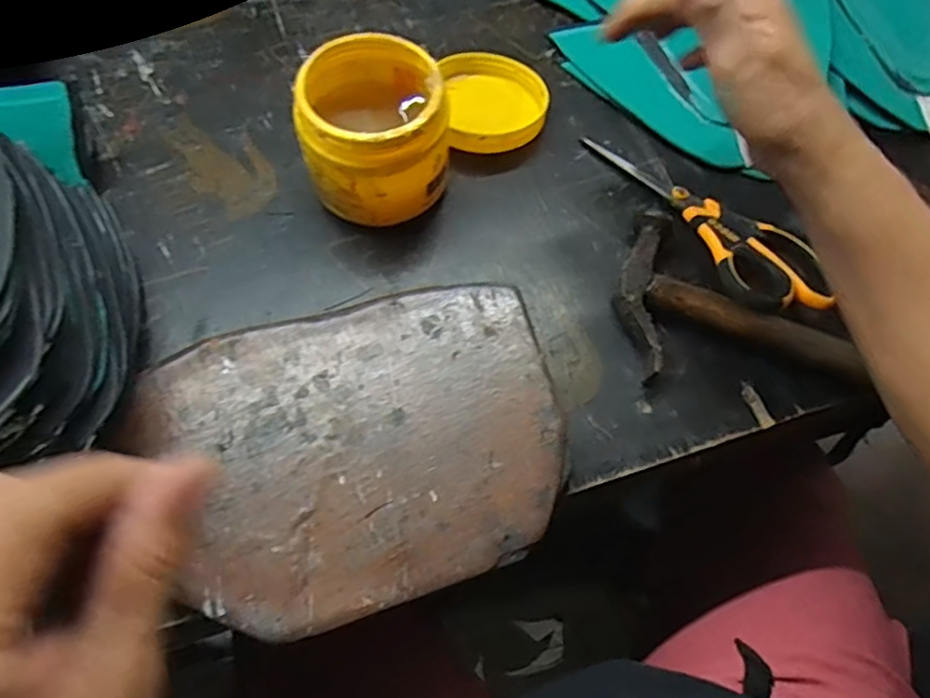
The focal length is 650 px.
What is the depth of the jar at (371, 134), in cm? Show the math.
Edge pixels: (369, 32), (369, 226)
Actual size ≈ 12.8 cm
Size in pixels = 226 - 32 = 194 px
Depth = focal length · actual size / size in pixels = 650 · 12.8 / 194 = 42.9 cm
